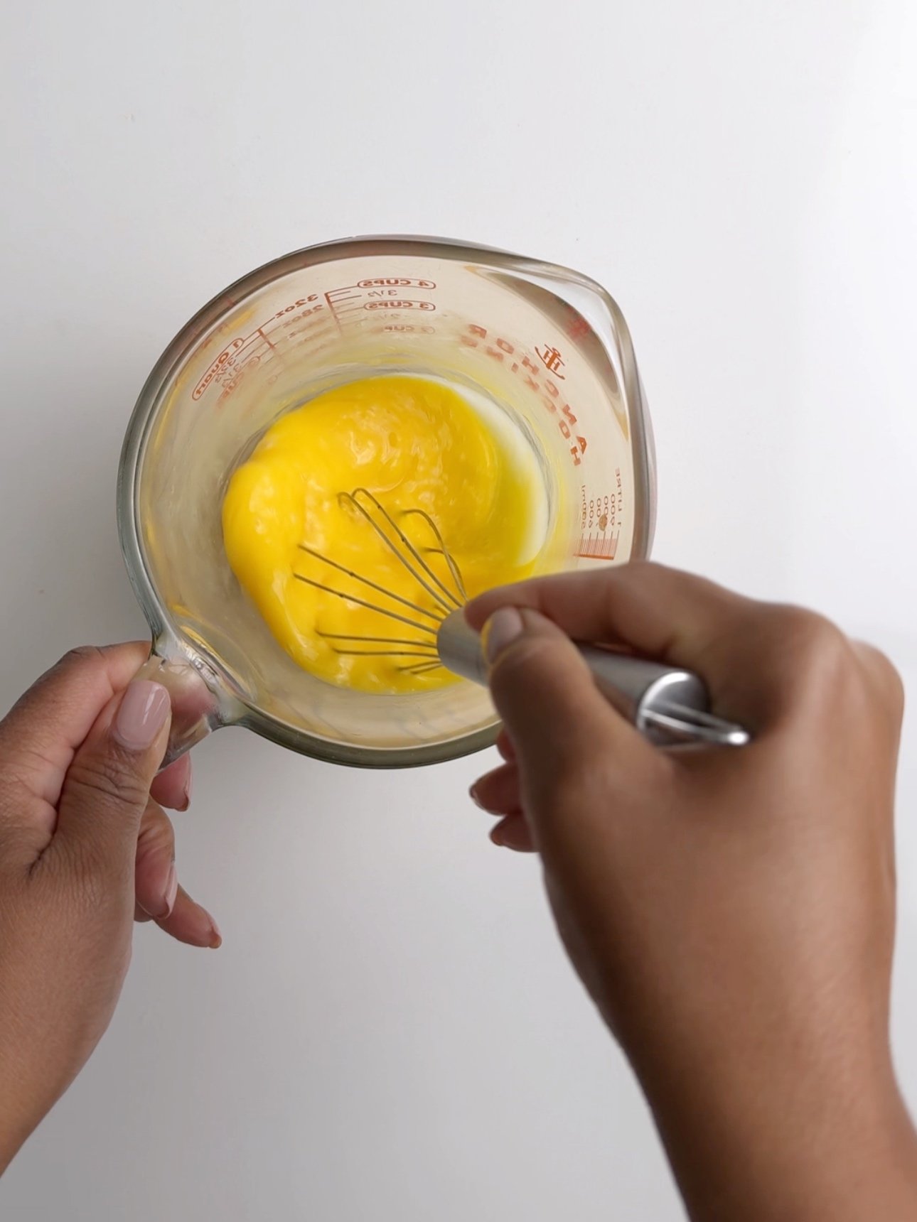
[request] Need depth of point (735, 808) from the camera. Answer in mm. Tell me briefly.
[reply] About 255 mm.
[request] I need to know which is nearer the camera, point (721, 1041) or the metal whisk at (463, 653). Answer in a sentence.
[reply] Point (721, 1041) is closer.
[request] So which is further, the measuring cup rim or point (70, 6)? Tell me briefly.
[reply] Point (70, 6), I'd say.
